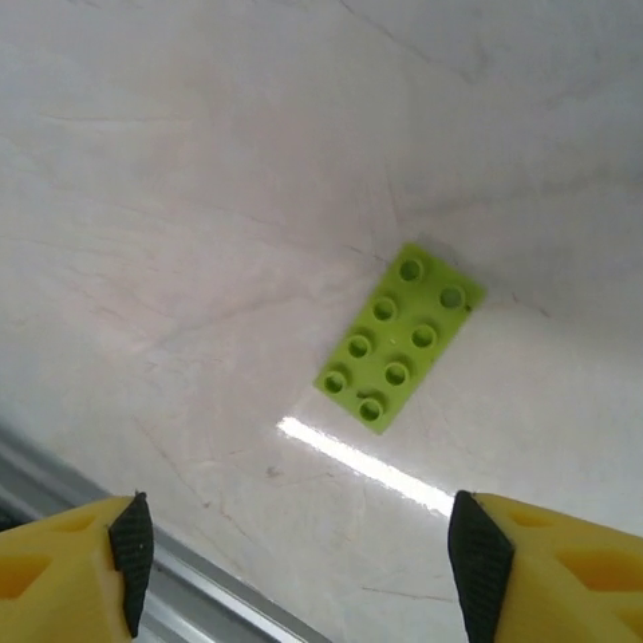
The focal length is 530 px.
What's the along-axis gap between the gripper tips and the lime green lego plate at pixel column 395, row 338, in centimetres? 9.5 cm.
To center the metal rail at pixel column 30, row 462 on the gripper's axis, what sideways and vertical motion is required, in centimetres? Left: 14.0 cm / down: 11.5 cm.
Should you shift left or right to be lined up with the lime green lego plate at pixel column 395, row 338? Right.
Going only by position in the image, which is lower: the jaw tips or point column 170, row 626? Point column 170, row 626.
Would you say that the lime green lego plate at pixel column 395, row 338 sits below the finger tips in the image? No.
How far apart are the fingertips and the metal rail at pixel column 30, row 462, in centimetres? 23.3 cm.
